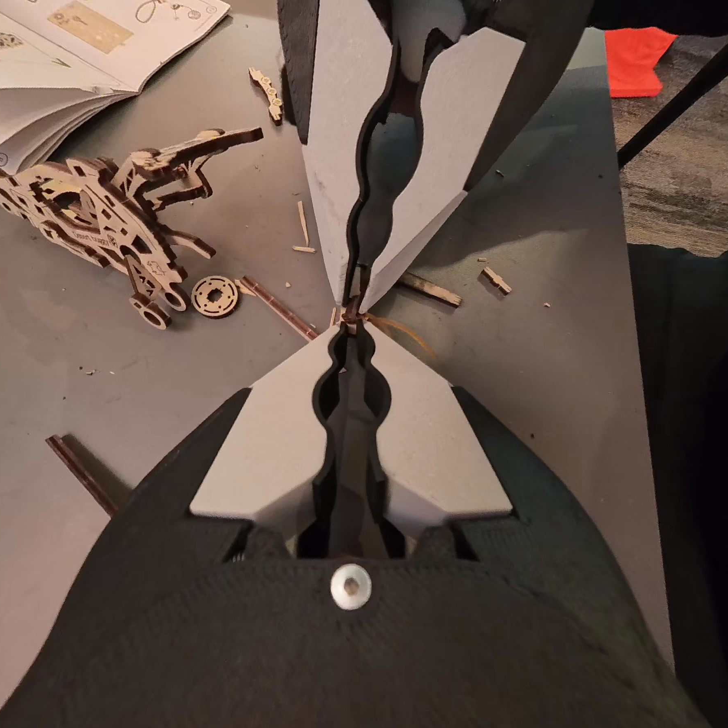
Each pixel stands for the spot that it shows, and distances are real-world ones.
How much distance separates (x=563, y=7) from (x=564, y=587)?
0.142 meters

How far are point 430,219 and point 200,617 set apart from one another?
0.415ft

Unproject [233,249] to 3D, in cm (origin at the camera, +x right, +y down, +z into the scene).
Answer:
(-6.7, -5.8, 16.4)

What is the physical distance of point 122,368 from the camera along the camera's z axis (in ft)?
0.463

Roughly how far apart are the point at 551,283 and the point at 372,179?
118mm

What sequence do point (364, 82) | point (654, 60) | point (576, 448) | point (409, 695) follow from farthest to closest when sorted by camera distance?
point (654, 60)
point (576, 448)
point (364, 82)
point (409, 695)

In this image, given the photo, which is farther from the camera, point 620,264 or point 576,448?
point 620,264

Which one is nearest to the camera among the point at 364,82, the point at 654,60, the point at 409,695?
the point at 409,695

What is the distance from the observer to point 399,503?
0.069 m

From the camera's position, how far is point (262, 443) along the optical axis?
7.7cm

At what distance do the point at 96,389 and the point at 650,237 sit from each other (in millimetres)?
1549

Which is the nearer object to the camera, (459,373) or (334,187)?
(334,187)

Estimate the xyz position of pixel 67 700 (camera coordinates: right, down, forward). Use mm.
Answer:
(-35, 40, 39)

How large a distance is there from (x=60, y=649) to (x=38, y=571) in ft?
0.371

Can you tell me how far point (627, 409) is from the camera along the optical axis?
6.88 inches

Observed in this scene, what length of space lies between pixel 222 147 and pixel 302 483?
12.6 centimetres

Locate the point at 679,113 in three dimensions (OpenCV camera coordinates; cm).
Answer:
(50.4, -40.4, 53.7)

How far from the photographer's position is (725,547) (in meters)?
0.158

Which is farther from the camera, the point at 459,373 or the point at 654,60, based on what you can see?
the point at 654,60

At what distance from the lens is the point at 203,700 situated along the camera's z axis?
0.039 metres

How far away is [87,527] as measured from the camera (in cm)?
12.5

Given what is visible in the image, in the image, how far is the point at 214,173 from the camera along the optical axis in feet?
0.566

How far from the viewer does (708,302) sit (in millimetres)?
218
